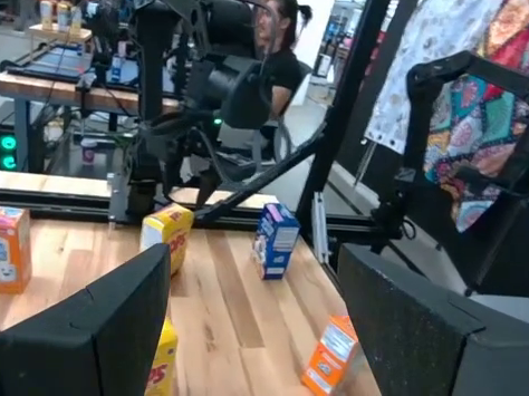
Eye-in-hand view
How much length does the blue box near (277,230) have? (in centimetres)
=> 13.9 cm
